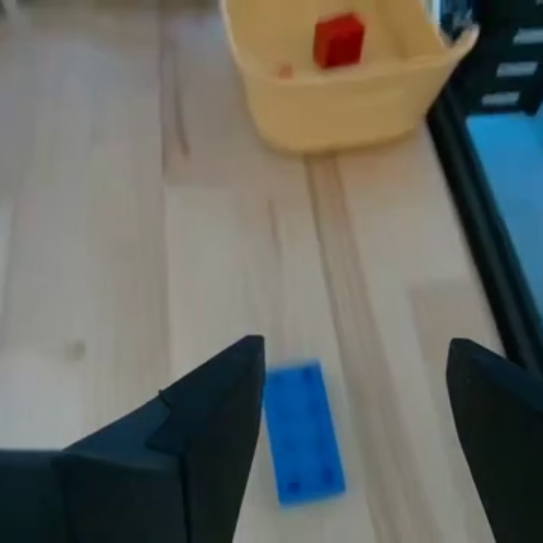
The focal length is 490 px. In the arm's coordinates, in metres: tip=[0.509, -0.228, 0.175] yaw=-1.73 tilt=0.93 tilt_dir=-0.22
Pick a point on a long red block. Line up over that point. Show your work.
Long red block: at (338, 36)
Going straight down, the gripper lands at: (305, 481)
Error right in the image ~ 0.019 m
Error up in the image ~ 0.293 m
Image right, in the arm's axes = (cos(yaw), sin(yaw)) = (cos(-1.73), sin(-1.73)) = (-0.159, -0.987)
Image up, in the arm's axes = (-sin(yaw), cos(yaw)) = (0.987, -0.159)
Move = error right * image right + error up * image up = 0.019 * (-0.159, -0.987) + 0.293 * (0.987, -0.159) = (0.286, -0.065) m
Goal = tip + move = (0.509, -0.228) + (0.286, -0.065) = (0.795, -0.293) m
Distance to move = sqrt(0.286**2 + (-0.065)**2) = 0.293 m
Lined up to begin with (within 0.02 m)? 0.293 >= 0.02, so no
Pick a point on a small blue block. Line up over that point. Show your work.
Small blue block: at (305, 451)
Going straight down, the gripper lands at: (305, 481)
Error right in the image ~ 0.000 m
Error up in the image ~ 0.013 m
Image right, in the arm's axes = (cos(yaw), sin(yaw)) = (cos(-1.73), sin(-1.73)) = (-0.159, -0.987)
Image up, in the arm's axes = (-sin(yaw), cos(yaw)) = (0.987, -0.159)
Move = error right * image right + error up * image up = 0.000 * (-0.159, -0.987) + 0.013 * (0.987, -0.159) = (0.013, -0.002) m
Goal = tip + move = (0.509, -0.228) + (0.013, -0.002) = (0.522, -0.230) m
Distance to move = sqrt(0.013**2 + (-0.002)**2) = 0.013 m
Lined up to begin with (within 0.02 m)? 0.013 < 0.02, so yes
